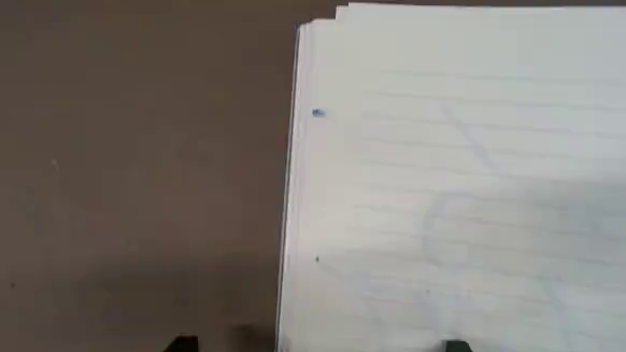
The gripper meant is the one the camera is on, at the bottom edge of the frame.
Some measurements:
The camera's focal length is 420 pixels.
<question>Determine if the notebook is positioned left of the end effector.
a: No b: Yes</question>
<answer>a</answer>
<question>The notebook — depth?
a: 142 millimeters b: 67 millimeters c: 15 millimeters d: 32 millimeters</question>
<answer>a</answer>
